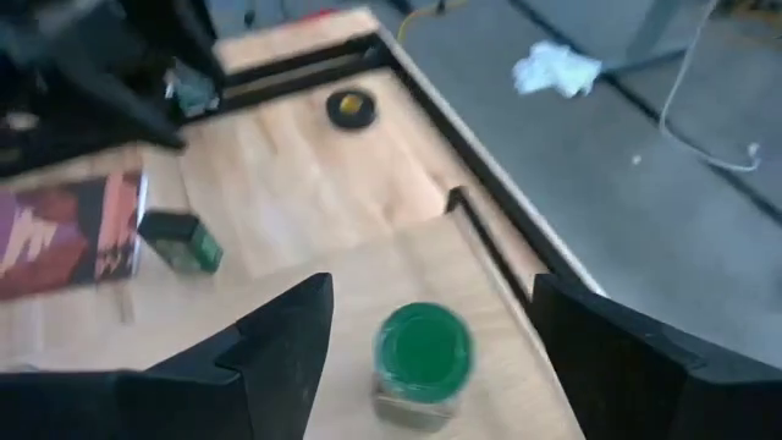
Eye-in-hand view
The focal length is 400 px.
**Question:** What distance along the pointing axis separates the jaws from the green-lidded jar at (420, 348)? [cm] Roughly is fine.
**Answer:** 5 cm.

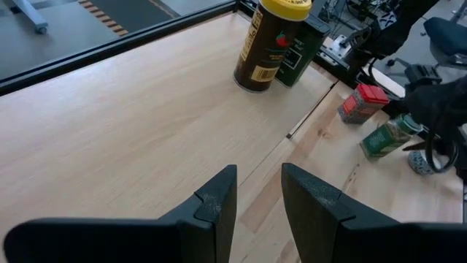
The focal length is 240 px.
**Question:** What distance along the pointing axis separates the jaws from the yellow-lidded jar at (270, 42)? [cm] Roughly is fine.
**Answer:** 16 cm.

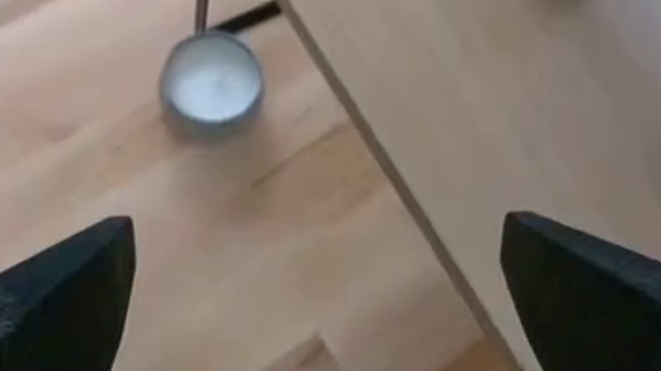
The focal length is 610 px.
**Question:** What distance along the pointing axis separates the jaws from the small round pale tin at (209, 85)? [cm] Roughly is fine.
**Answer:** 25 cm.

